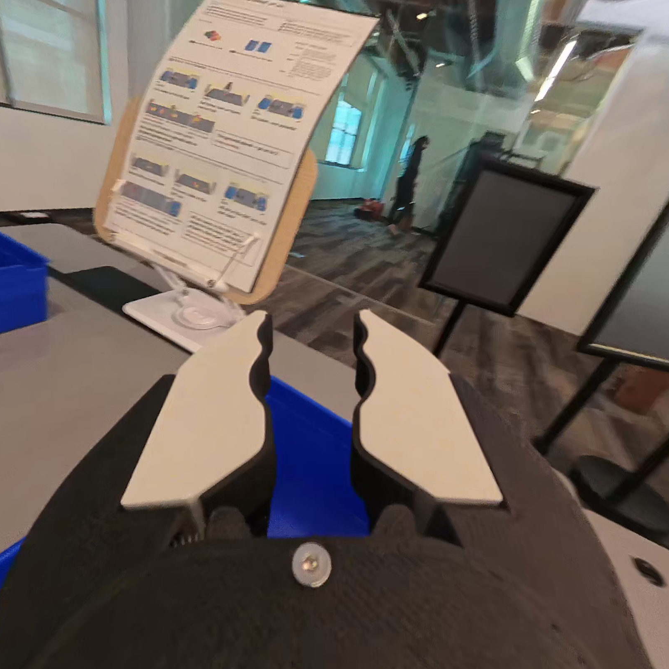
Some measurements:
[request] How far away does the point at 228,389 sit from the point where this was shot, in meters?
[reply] Roughly 0.087 meters.
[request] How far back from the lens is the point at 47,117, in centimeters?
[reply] Looks like 242.8 centimeters.
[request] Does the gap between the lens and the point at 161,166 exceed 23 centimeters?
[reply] Yep
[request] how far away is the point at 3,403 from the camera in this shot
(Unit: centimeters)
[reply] It's roughly 36.3 centimeters from the lens.
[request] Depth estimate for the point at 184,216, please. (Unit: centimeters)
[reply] I'd say 47.6 centimeters.
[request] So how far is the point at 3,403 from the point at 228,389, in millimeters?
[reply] Estimated: 451 millimeters.
